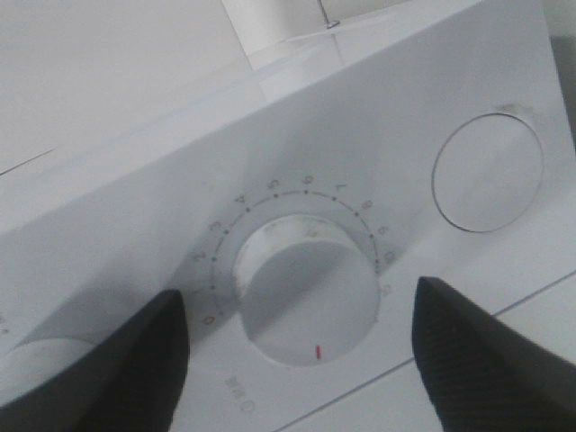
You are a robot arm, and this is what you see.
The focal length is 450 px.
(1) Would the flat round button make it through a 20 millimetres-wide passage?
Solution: no
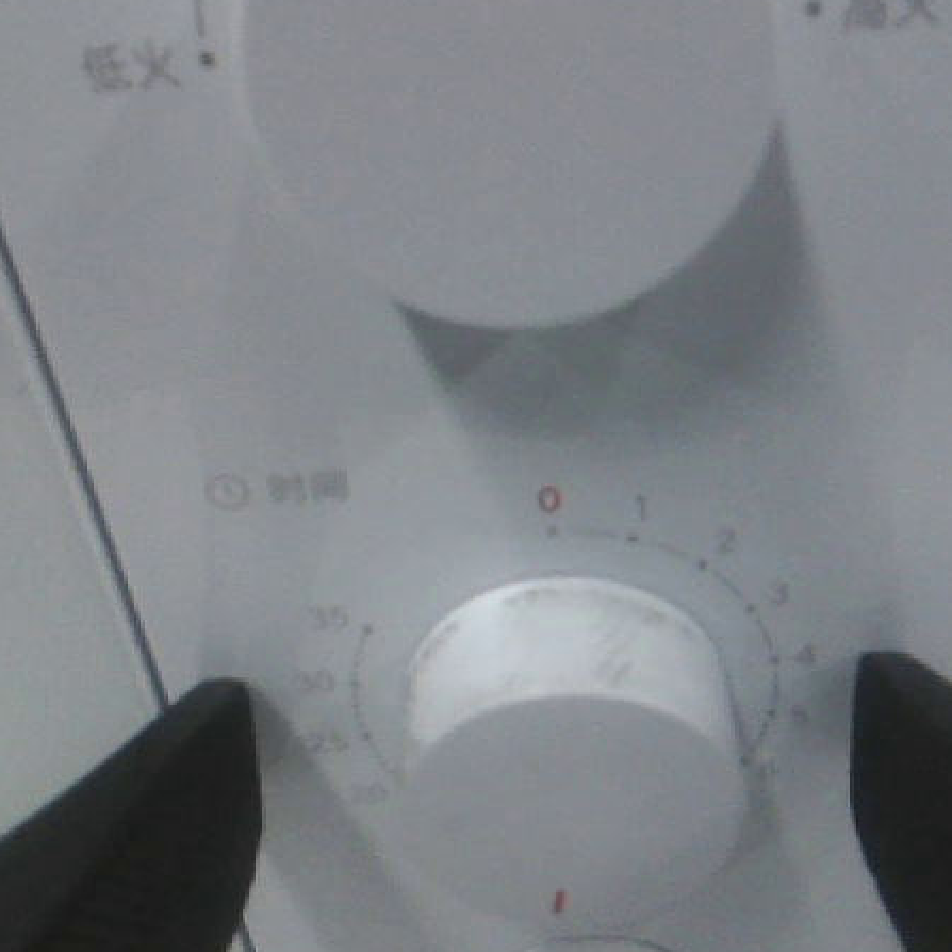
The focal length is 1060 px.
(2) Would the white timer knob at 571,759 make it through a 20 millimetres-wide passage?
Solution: no
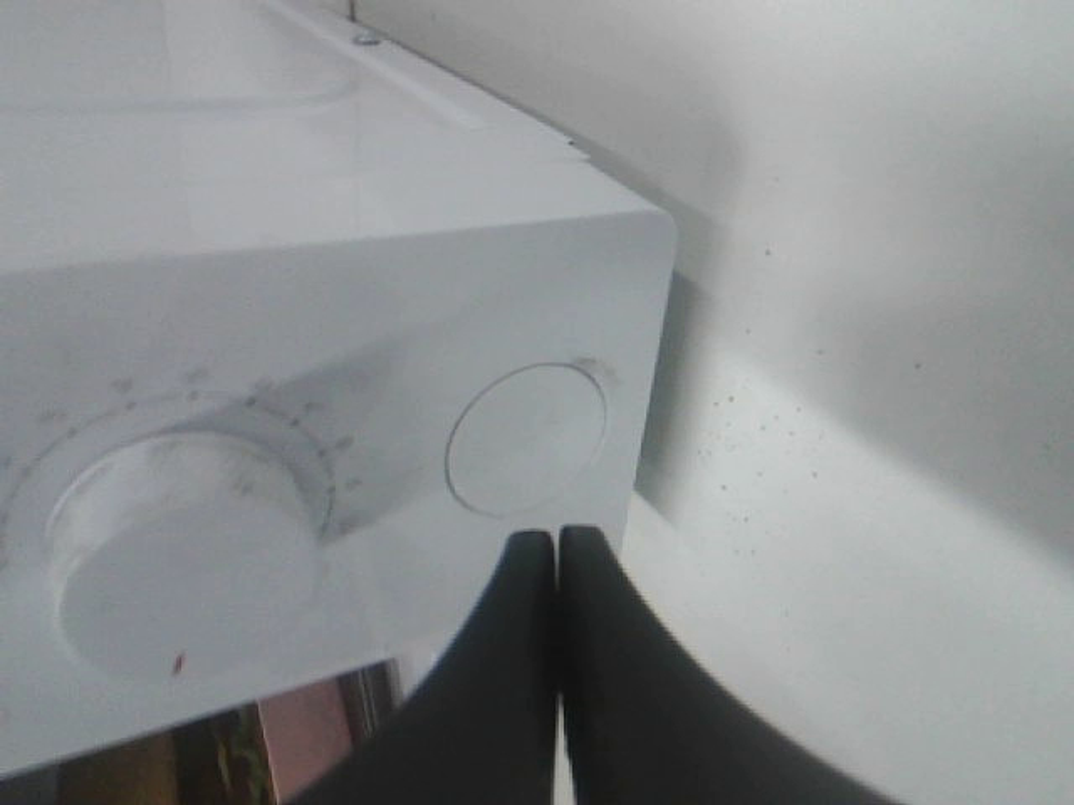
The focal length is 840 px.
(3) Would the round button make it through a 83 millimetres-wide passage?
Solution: yes
